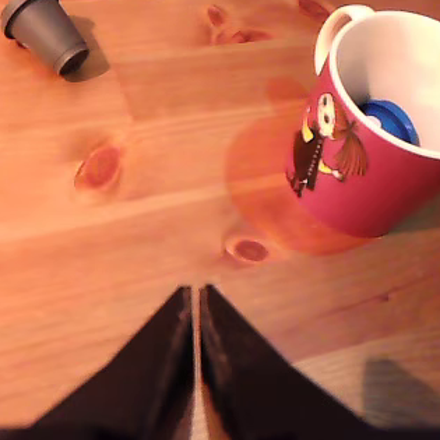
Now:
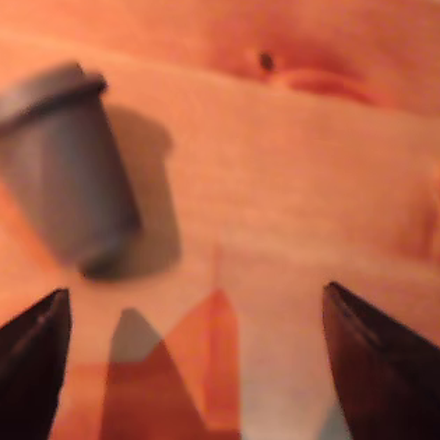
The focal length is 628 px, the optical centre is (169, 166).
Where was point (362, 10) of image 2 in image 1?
out of view
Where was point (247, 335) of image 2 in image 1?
[141, 91]
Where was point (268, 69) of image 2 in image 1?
out of view
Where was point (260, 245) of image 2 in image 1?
[133, 58]
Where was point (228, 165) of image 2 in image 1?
[106, 32]
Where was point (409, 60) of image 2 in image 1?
out of view
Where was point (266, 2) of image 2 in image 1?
out of view
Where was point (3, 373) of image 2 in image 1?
on the gripper
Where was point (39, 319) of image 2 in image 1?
on the gripper
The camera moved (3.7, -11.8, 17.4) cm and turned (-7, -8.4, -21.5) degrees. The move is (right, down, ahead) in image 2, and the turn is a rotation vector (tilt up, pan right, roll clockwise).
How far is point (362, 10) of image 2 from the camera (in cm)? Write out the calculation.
Same point in image 1: out of view, so can't triangulate
Depth ≈ 20.9 cm
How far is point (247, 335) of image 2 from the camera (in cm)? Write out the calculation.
Same point in image 1: (141, 91)
Lens distortion: small
Without the rotation = (141, 91) rotated by (7, 8.4, 21.5) degrees = (277, 25)
Disparity in y = 25 - 335 = -310 px
Pixels from centre = 25 - 166 = -141 px
Depth = (focal length * move down - pixels from centre * move ahead) / disparity = (628 * (-11.8) - (-141) * 17.4) / (-310) = (-7410.4 - (-2453.4)) / (-310) = -4957 / (-310) = 16.0 cm
